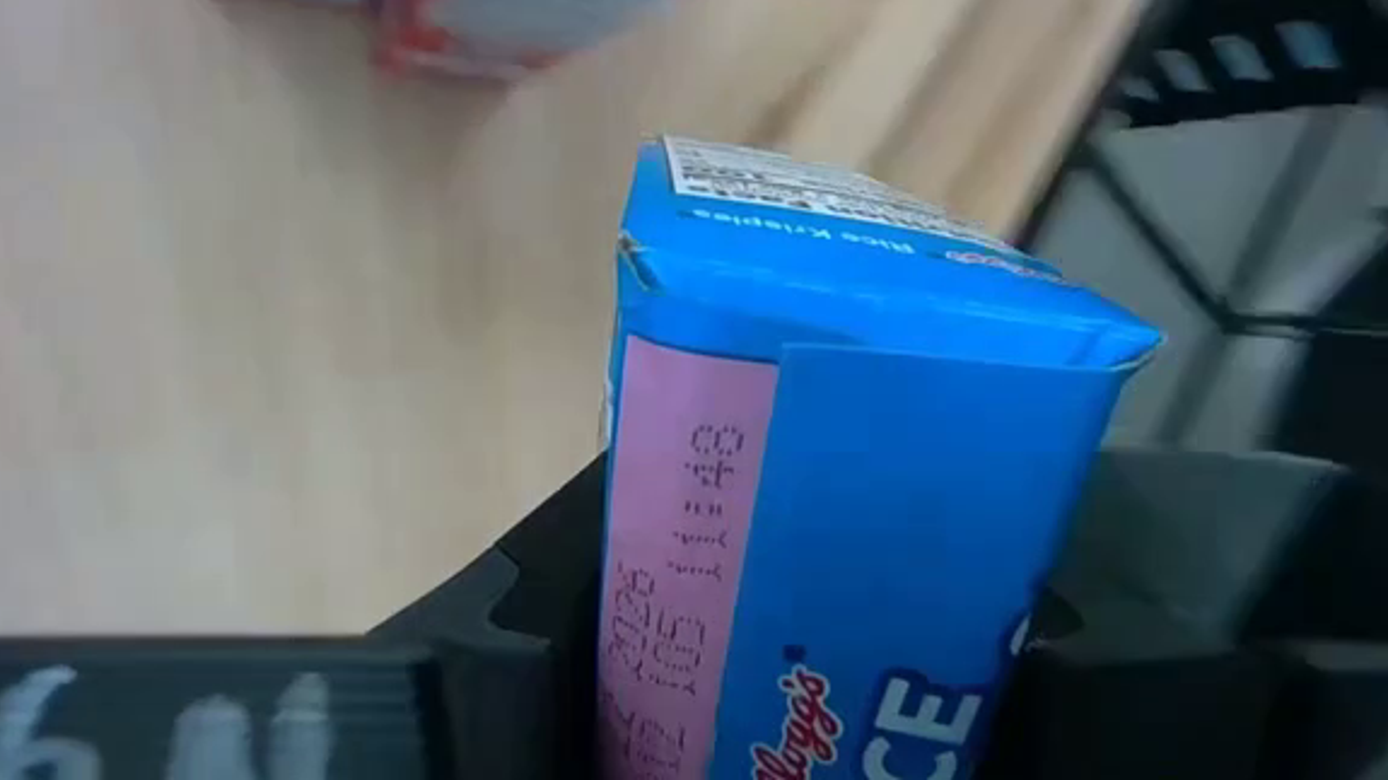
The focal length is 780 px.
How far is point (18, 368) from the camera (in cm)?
19.8
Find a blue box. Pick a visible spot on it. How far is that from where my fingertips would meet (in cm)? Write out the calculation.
Where the fingertips would meet: pixel (753, 488), depth ≈ 11.0 cm
Blue box: pixel (872, 491), depth ≈ 5.7 cm
Forward = object depth - fingertip depth = 5.7 - 11.0 = -5.3 cm
Right of the fingertips ≈ 0.4 cm
Down from the fingertips ≈ -0.9 cm
Distance = √(forward² + right² + down²) = √((-5.3)² + 0.4² + (-0.9)²) = 5.4 cm
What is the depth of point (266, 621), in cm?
23.1
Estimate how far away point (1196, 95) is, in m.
0.65
